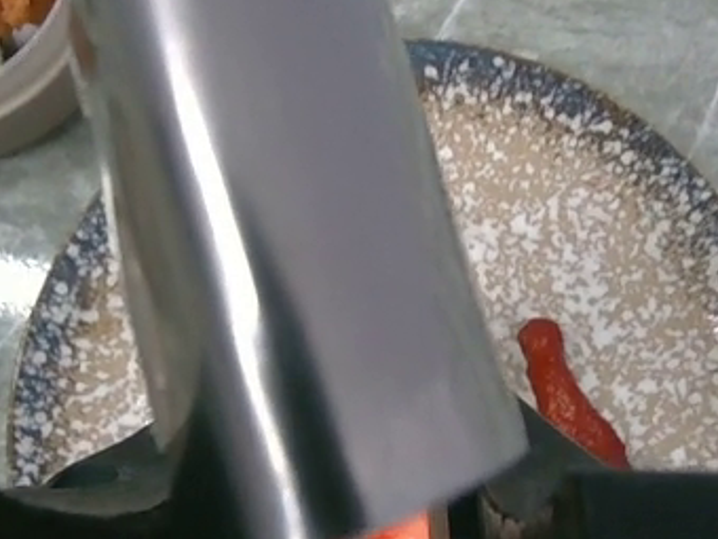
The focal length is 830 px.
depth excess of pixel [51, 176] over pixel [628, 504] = 286 mm
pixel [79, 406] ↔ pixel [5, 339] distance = 42 mm
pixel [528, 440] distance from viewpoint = 87 mm
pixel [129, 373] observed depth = 299 mm
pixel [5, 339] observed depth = 309 mm
